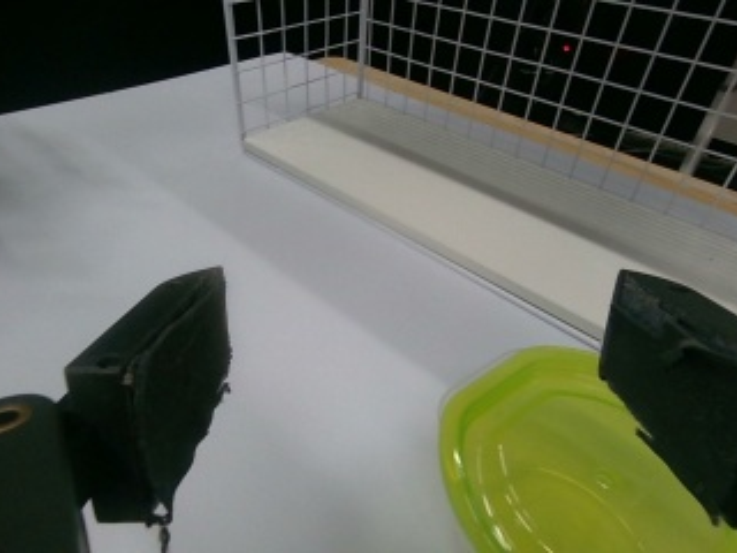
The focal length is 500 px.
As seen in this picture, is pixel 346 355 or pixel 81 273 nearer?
pixel 346 355

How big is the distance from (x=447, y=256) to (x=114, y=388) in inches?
11.40

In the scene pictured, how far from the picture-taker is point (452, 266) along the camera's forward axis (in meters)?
0.336

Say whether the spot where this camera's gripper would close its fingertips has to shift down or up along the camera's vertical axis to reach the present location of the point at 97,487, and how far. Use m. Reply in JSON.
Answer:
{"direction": "down", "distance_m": 0.022}

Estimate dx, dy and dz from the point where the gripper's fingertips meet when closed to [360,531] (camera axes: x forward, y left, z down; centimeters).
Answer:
(9.0, 1.1, 9.7)

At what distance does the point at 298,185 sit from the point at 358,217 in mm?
66

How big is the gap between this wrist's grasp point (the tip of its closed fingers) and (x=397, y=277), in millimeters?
215

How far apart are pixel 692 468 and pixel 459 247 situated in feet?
0.874

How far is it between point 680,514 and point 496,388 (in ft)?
0.298

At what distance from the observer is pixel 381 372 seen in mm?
267

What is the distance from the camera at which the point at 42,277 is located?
1.009ft

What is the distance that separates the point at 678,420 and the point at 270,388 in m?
0.206

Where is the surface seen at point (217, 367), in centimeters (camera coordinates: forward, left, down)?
(8.7, 2.6, 1.6)

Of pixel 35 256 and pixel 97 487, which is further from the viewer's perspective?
pixel 35 256

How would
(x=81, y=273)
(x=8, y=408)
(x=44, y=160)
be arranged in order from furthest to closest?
(x=44, y=160) > (x=81, y=273) > (x=8, y=408)

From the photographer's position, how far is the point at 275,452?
0.743ft

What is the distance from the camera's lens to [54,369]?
255 mm

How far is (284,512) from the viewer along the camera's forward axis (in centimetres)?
20.6

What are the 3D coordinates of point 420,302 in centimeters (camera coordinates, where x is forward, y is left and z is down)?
(31.0, -3.2, 1.6)

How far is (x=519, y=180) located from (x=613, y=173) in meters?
0.102

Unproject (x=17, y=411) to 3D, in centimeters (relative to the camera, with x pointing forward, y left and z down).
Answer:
(6.4, 4.6, 1.7)

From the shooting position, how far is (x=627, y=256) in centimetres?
33.4

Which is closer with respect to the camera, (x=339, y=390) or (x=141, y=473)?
(x=141, y=473)

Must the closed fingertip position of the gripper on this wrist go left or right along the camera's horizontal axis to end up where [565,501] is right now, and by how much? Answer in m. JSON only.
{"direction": "right", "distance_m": 0.076}

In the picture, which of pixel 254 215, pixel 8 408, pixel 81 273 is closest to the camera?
pixel 8 408

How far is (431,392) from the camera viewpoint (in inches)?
10.15

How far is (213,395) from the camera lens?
86 millimetres
